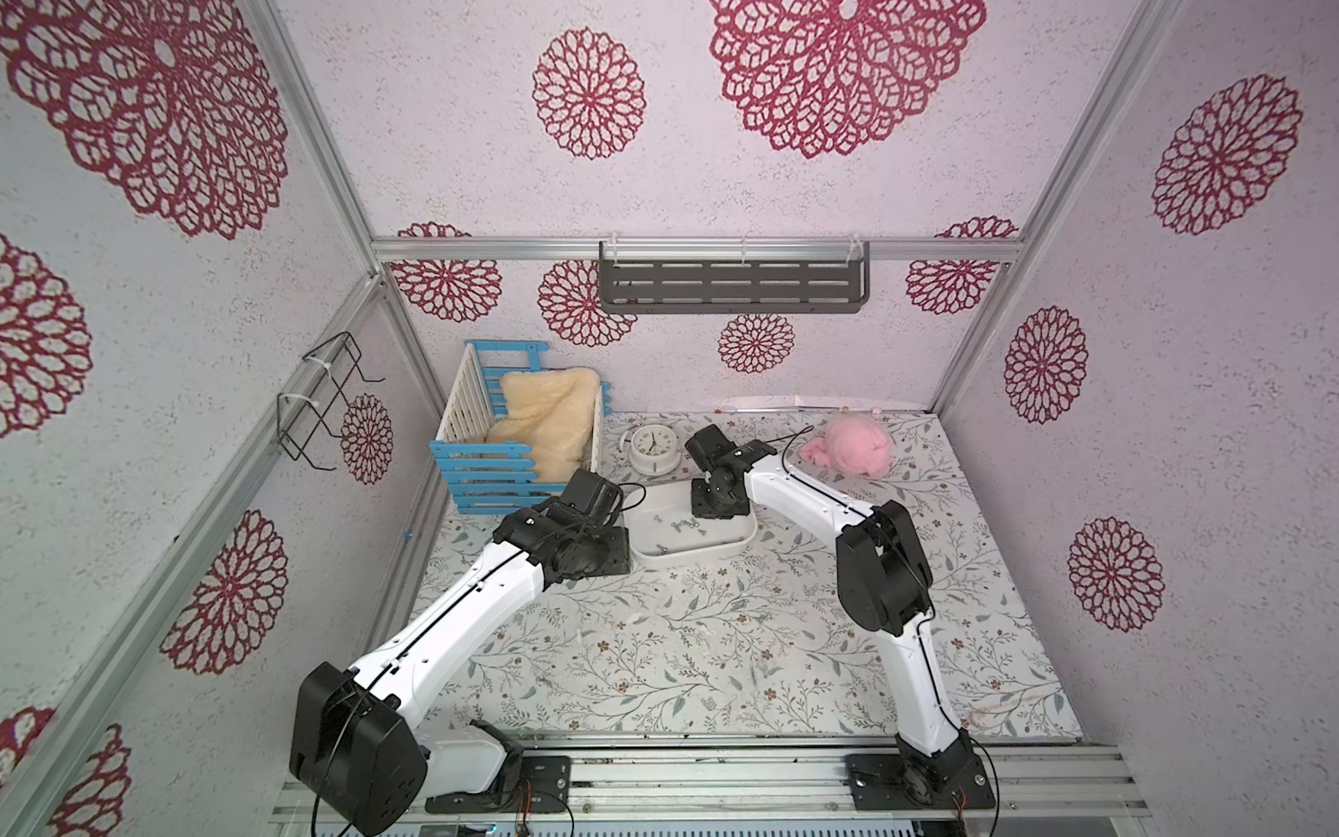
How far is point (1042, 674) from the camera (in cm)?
85.7
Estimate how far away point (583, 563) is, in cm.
64.8
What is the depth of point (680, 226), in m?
0.946
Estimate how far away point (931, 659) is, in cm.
61.8
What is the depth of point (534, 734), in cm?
81.6
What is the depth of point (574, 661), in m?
0.870
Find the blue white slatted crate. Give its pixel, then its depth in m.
(486, 479), 1.122 m
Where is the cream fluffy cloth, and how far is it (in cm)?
(552, 411), 111.1 cm
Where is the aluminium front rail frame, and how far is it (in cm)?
(744, 783), 76.7 cm
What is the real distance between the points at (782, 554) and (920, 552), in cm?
42.0
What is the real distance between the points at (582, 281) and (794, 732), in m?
0.889
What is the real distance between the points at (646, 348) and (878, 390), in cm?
57.1
